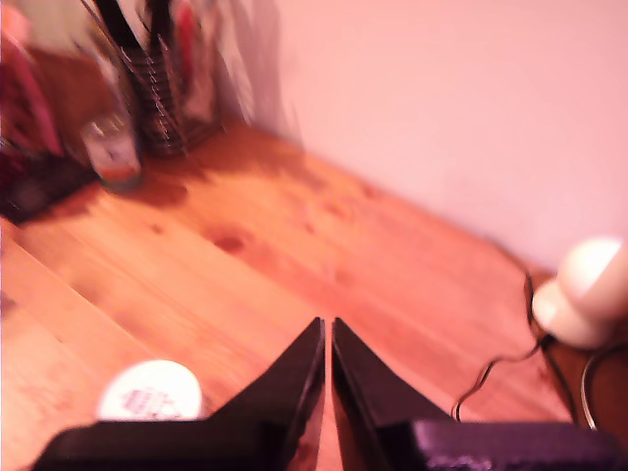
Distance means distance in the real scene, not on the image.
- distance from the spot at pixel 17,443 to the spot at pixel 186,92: 18.4 in.
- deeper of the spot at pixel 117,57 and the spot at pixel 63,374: The spot at pixel 117,57.
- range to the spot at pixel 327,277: 20.1 in.
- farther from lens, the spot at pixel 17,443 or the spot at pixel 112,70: The spot at pixel 112,70.
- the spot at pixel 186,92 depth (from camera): 25.2 in.
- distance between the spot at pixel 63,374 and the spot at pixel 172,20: 17.0 in.
